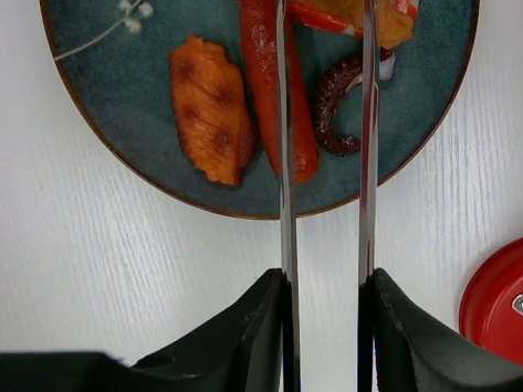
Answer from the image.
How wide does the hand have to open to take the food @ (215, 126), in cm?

It measures about 3.6 cm.

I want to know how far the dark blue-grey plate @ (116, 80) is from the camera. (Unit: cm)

It's roughly 22.3 cm from the lens.

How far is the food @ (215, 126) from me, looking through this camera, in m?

0.218 m or so.

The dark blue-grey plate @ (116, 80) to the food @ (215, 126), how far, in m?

The distance is about 0.059 m.

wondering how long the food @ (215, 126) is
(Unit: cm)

Approximately 7.8 cm.

